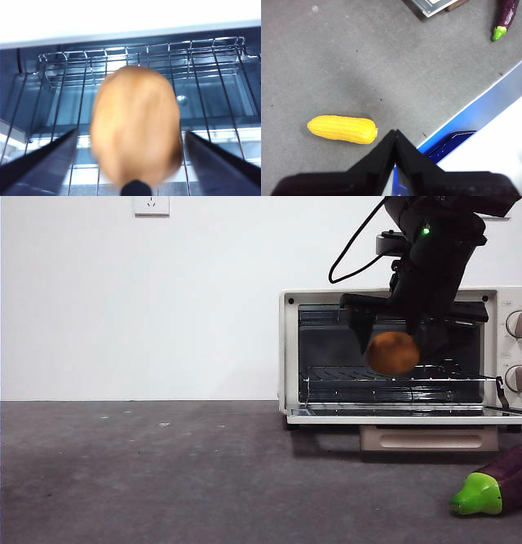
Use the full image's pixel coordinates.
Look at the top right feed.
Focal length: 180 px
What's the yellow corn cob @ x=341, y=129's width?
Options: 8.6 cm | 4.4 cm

4.4 cm

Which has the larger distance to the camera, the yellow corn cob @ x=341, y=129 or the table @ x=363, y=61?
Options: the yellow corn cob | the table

the table

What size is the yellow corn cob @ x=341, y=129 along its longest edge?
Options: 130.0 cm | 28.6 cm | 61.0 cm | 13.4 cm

13.4 cm

